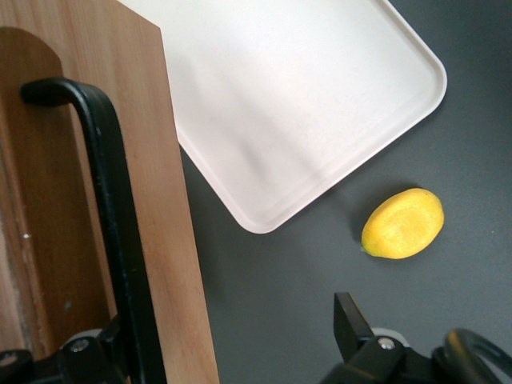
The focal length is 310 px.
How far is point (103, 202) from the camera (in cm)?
10.9
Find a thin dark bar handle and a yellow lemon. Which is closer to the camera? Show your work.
Thin dark bar handle: pixel (56, 91), depth ≈ 11.2 cm
Yellow lemon: pixel (406, 223), depth ≈ 29.1 cm
Compare the depths: 11.2 < 29.1
Closer: thin dark bar handle
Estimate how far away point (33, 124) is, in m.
0.12
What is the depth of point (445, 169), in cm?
30.8
